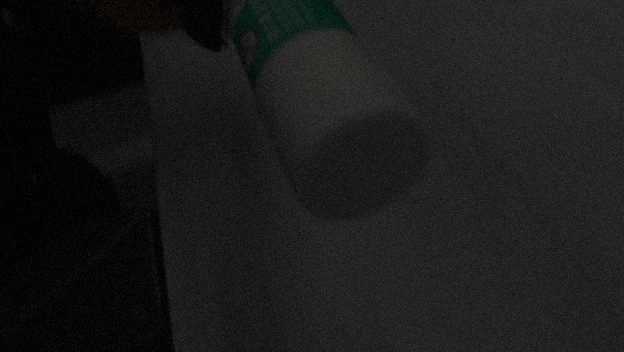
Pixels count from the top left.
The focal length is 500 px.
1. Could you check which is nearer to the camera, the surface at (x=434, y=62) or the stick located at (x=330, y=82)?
The stick located at (x=330, y=82)
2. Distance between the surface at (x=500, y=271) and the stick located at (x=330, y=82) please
~17.7 centimetres
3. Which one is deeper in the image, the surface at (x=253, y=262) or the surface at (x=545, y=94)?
The surface at (x=545, y=94)
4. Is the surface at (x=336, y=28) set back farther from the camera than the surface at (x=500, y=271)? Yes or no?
No
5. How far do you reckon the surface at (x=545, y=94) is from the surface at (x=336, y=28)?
~25.1 centimetres
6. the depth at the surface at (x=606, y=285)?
~22.3 centimetres
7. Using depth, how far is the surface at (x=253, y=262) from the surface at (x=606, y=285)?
~18.1 centimetres
